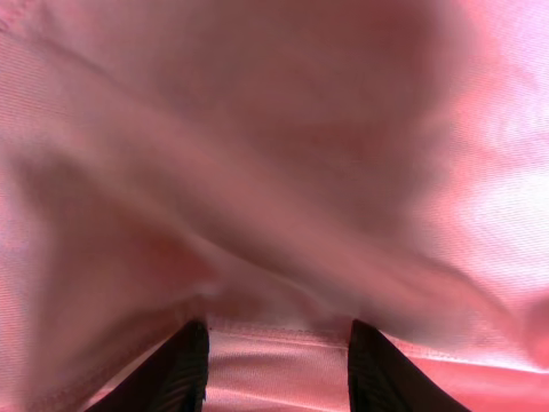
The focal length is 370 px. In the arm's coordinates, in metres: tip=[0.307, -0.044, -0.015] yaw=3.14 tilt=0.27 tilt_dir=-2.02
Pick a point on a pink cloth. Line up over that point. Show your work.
Pink cloth: at (280, 167)
Going straight down, the gripper lands at: (265, 334)
Gap right in the image ~ 0.004 m
Gap up in the image ~ 0.043 m
Image right, in the arm's axes = (cos(yaw), sin(yaw)) = (cos(3.14), sin(3.14)) = (-1.000, 0.002)
Image up, in the arm's axes = (-sin(yaw), cos(yaw)) = (-0.002, -1.000)
Move = gap right * image right + gap up * image up = 0.004 * (-1.000, 0.002) + 0.043 * (-0.002, -1.000) = (-0.004, -0.043) m
New position = tip + move = (0.307, -0.044) + (-0.004, -0.043) = (0.303, -0.087) m
Distance to move = sqrt((-0.004)**2 + (-0.043)**2) = 0.043 m
Lined up to begin with (within 0.02 m)? 0.043 >= 0.02, so no
